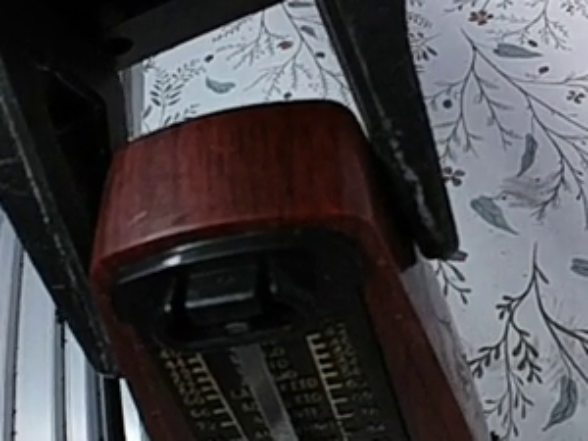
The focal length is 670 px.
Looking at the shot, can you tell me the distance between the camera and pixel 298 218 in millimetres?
79

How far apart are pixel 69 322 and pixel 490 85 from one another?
350 mm

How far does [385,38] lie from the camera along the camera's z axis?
0.093 metres

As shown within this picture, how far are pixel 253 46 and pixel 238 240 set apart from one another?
1.376 feet

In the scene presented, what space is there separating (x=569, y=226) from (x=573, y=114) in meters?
0.089

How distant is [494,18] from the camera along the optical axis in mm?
448

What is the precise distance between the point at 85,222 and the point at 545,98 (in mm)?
341

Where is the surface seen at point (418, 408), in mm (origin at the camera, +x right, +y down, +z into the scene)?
(19, 29, 100)

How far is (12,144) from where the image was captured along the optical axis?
98mm

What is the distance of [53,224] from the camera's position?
0.100 metres

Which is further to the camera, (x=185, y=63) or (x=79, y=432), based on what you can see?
(x=185, y=63)

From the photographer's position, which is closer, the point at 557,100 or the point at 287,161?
the point at 287,161

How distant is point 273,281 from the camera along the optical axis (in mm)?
80

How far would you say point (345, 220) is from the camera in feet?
0.261

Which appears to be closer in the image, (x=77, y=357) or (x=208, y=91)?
(x=77, y=357)

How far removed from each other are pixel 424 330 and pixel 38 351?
281 millimetres

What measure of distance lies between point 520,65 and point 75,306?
0.373 m

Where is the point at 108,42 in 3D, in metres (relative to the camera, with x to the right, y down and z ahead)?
(-0.043, -0.041, 0.146)

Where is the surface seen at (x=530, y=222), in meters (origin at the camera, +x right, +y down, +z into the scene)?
(0.119, 0.001, 0.322)

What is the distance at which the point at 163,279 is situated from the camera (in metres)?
0.081

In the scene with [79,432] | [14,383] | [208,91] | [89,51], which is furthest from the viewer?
[208,91]

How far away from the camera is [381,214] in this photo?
8.8 cm

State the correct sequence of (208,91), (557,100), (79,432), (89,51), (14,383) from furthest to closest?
(208,91) → (557,100) → (14,383) → (79,432) → (89,51)
